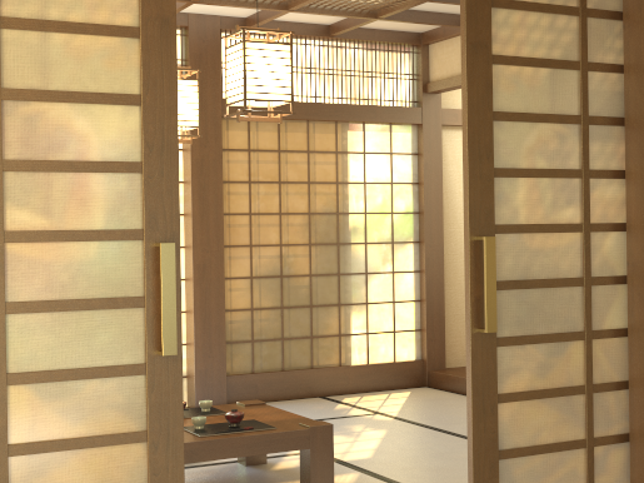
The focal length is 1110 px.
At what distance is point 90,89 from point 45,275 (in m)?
0.50

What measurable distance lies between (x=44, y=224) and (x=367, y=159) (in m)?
6.43

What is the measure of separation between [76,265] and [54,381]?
0.30 metres

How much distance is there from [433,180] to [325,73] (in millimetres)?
1294

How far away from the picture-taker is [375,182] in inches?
364

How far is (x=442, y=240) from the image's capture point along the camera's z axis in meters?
9.42

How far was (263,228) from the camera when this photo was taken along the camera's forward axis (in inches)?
347

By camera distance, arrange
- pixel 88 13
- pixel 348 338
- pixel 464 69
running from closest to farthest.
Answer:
pixel 88 13 → pixel 464 69 → pixel 348 338

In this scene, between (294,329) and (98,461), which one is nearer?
(98,461)

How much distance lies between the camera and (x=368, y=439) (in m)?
7.00

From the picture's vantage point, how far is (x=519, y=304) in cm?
355

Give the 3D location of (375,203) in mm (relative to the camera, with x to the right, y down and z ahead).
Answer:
(452, -319, 9250)

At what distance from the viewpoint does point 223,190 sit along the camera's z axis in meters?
8.67

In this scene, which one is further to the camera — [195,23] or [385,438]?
[195,23]

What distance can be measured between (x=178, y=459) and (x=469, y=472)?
97 cm

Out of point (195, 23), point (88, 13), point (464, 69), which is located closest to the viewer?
point (88, 13)

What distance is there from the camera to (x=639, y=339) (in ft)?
11.9

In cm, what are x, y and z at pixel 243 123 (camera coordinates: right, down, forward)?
(-61, -93, 874)

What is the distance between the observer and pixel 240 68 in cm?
464

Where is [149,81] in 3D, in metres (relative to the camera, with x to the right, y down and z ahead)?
(-0.46, -0.43, 3.02)

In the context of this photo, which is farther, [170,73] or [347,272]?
[347,272]

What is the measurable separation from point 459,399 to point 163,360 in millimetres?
5796

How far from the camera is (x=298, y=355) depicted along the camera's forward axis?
352 inches
